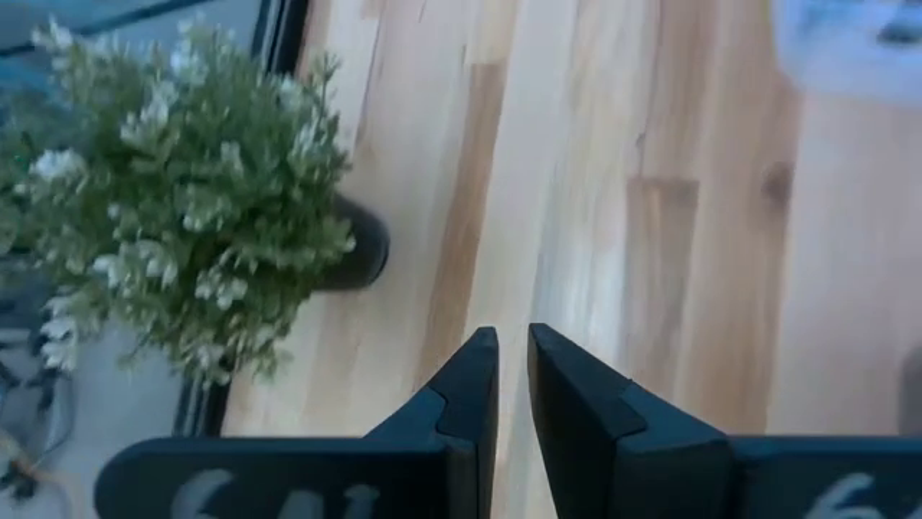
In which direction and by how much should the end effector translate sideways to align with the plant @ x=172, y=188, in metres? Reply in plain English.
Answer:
The arm's lateral step to align the jaws with the plant @ x=172, y=188 is 0.129 m to the left.
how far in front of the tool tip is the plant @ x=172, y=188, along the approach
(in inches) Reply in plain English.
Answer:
The along-axis distance from the fingertips to the plant @ x=172, y=188 works out to 3.5 in.
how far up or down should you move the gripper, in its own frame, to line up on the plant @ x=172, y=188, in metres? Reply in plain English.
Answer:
The TCP, moving up or down in the end effector's frame to center on the plant @ x=172, y=188, needs to go 0.021 m up.
